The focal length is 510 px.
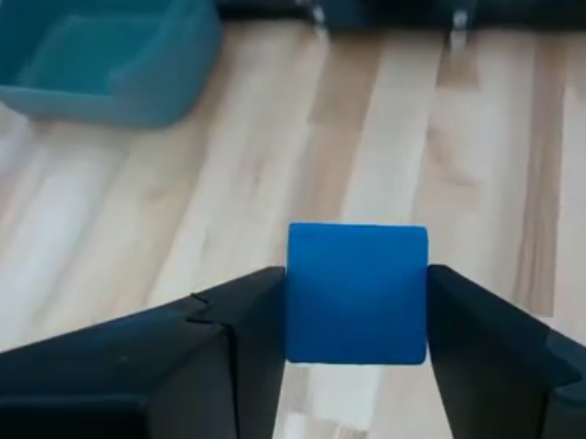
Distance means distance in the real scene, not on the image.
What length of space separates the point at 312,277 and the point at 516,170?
0.26m

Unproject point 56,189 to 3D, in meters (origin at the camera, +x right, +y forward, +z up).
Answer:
(-0.183, 0.395, 0.024)

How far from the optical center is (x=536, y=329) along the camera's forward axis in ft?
0.24

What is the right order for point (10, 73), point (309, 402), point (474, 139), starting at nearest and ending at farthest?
point (309, 402) < point (474, 139) < point (10, 73)

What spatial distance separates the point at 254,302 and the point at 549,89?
33.4 cm

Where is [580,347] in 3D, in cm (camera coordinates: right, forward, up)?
(4.0, 6.9, -1.8)

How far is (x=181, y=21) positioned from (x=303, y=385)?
252 millimetres

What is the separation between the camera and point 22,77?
0.45 metres

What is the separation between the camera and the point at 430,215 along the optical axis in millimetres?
319

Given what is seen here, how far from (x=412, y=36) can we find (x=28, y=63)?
0.34 meters

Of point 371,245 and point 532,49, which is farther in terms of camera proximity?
point 532,49

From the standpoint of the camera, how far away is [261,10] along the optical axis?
16.75 inches

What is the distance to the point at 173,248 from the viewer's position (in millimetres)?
349

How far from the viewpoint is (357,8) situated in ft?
1.27

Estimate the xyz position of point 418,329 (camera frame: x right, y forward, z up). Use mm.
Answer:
(26, 106, -23)

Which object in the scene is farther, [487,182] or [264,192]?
[264,192]

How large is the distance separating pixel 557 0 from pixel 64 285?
1.323ft

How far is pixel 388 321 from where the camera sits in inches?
4.19

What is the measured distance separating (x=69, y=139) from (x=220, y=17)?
0.17 m

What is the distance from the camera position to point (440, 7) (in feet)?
1.21

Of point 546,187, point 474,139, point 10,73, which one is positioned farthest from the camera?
point 10,73

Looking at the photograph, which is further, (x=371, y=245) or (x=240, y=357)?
(x=371, y=245)

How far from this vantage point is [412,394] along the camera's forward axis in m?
0.27
